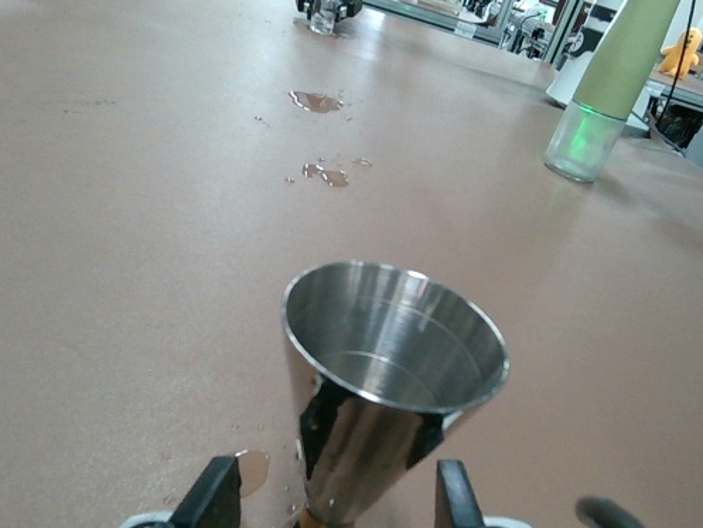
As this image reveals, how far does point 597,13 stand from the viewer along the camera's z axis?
1043 millimetres

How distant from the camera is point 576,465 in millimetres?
257

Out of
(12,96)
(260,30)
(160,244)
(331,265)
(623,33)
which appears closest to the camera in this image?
(331,265)

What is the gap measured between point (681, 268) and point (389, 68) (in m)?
0.615

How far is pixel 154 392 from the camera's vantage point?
0.232 m

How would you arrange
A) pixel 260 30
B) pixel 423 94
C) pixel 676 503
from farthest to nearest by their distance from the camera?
pixel 260 30, pixel 423 94, pixel 676 503

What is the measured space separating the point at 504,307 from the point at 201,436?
0.227 meters

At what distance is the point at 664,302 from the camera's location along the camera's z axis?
0.443m

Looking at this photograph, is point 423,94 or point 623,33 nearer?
point 623,33

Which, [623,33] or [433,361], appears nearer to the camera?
[433,361]

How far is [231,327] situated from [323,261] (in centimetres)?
9.6

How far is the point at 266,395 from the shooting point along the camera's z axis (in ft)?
0.809

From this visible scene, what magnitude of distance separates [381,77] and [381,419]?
0.859 meters

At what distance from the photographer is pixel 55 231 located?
0.313m

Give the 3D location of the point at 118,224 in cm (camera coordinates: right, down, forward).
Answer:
(-14.0, -2.3, 33.6)

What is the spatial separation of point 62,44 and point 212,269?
430mm

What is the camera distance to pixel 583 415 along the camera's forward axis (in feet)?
0.954

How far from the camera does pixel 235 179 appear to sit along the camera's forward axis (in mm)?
431

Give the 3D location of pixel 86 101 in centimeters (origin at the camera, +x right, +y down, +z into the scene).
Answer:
(-22.8, -14.0, 48.6)

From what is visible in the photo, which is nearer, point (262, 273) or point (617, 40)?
point (262, 273)

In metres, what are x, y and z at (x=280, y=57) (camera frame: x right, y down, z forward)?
(-0.104, -0.303, 0.827)

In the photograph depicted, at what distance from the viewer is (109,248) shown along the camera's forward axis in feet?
1.025

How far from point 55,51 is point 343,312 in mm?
582
